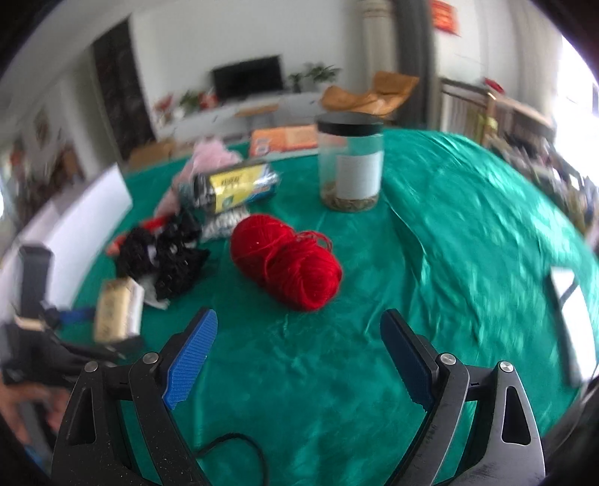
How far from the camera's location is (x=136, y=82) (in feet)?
6.387

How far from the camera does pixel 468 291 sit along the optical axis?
0.193m

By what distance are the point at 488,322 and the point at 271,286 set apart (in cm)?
22.0

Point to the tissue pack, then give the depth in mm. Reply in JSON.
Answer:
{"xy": [118, 314], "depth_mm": 144}

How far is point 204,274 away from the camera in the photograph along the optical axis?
25.7cm

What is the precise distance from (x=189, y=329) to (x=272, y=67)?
3001 millimetres

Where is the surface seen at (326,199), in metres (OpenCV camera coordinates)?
(0.042, -0.067, 0.316)

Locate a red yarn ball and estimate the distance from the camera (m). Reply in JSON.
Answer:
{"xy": [288, 262], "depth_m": 0.191}

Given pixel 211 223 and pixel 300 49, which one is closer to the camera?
pixel 211 223

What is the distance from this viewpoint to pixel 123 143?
8.174 feet

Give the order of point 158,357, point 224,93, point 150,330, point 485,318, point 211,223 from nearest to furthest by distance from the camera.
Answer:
point 158,357
point 485,318
point 150,330
point 211,223
point 224,93

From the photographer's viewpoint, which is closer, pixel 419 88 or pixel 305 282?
pixel 305 282

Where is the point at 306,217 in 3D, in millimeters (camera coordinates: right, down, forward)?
(14, -40, 316)

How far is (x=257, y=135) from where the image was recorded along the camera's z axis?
545mm

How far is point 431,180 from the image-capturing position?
36.1 cm

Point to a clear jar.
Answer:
(350, 165)

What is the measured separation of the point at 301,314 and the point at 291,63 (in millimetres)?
2969

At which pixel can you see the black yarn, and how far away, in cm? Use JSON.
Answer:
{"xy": [165, 254], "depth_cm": 22.3}

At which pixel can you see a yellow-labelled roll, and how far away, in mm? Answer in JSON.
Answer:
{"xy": [236, 183], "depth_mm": 276}

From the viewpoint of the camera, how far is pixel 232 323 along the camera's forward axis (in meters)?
0.208

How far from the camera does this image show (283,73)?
87.13 inches

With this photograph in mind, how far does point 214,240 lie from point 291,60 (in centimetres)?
287.0
